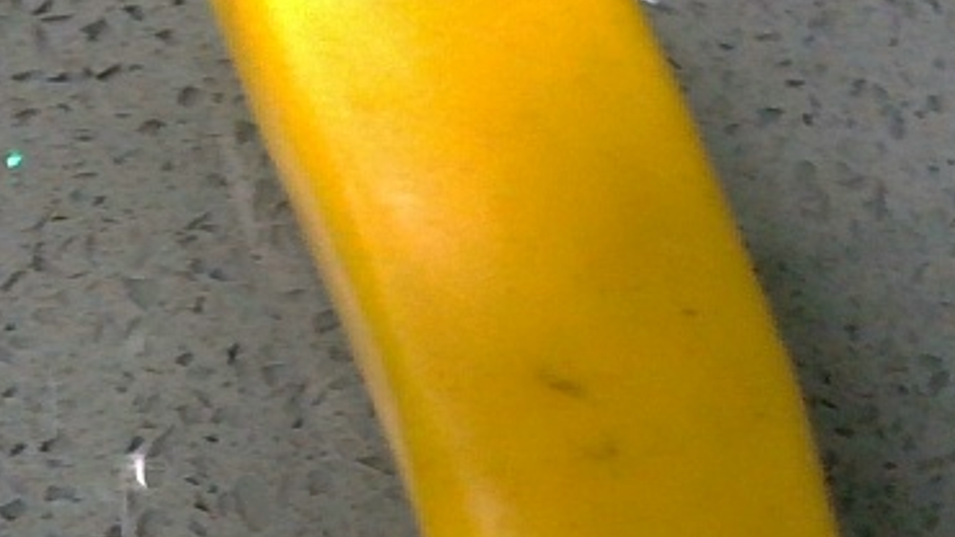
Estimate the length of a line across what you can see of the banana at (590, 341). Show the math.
Actual size ~ 3.3 cm
Edge pixels: (371, 396), (762, 299)
Size in the image = sqrt((762 - 371)**2 + (396 - 299)**2) = 403 px
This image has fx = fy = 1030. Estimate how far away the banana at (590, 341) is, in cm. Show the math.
Distance = focal length * actual size / size in the image = 1030 * 3.3 / 403 = 8.4 cm
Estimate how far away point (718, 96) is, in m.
0.124
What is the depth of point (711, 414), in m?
0.080
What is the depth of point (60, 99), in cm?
10.8
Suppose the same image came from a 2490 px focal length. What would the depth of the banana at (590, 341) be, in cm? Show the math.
Distance = focal length * actual size / size in the image = 2490 * 3.3 / 403 = 20.4 cm
